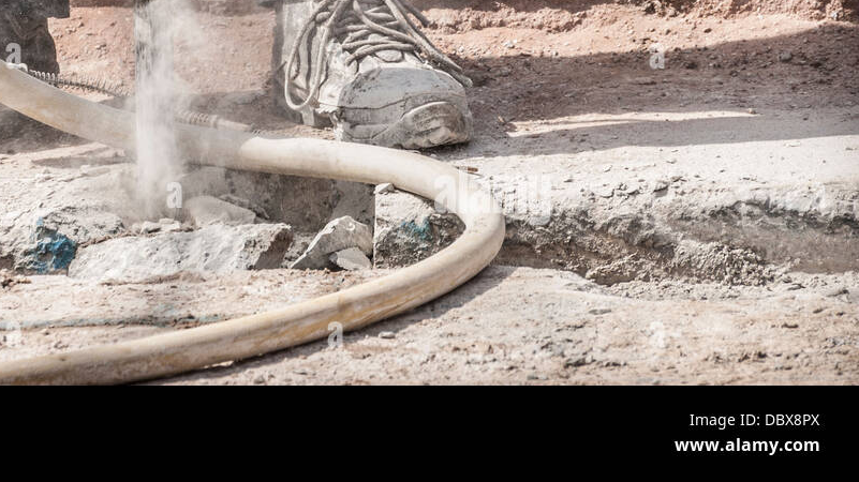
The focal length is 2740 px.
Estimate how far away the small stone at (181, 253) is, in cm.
347.1
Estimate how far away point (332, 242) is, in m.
3.582
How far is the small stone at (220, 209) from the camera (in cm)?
373.6
